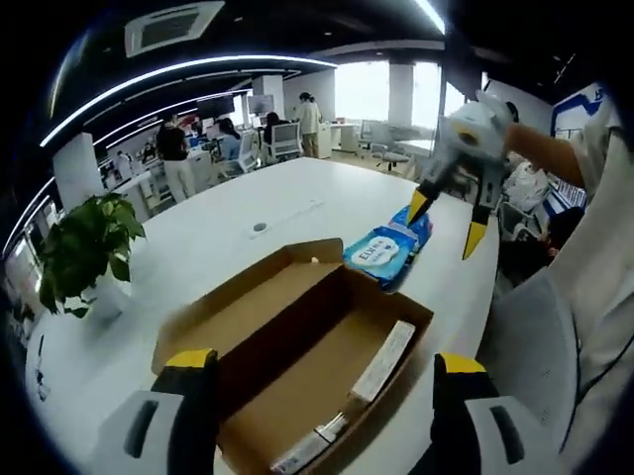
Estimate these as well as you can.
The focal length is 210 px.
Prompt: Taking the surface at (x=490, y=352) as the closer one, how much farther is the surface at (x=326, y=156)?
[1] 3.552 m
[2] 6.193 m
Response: 1

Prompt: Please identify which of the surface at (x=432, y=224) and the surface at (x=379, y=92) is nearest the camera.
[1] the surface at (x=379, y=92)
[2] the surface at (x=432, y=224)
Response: 2

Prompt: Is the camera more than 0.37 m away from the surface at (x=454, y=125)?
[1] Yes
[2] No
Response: 2

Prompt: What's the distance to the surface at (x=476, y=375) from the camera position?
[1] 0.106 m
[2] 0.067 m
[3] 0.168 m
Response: 2

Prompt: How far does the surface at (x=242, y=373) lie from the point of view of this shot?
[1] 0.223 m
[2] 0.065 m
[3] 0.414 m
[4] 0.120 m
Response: 1

